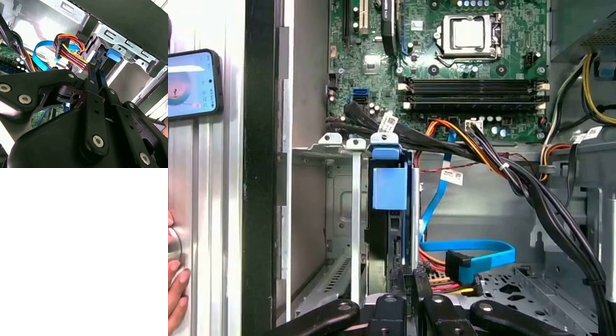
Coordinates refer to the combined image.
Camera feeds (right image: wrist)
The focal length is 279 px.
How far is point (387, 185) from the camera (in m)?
0.173
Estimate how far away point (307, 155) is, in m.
0.249
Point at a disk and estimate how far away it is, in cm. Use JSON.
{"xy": [391, 203], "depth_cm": 17.2}
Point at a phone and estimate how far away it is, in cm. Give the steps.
Location: (192, 84)
Endpoints: (193, 51), (196, 116)
Size in pixels = sqrt((196 - 193)**2 + (116 - 51)**2) = 65 px
Real size ~ 7.8 cm
Depth = focal length * real size / size in pixels = 279 * 7.8 / 65 = 33.5 cm
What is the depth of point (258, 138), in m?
0.159
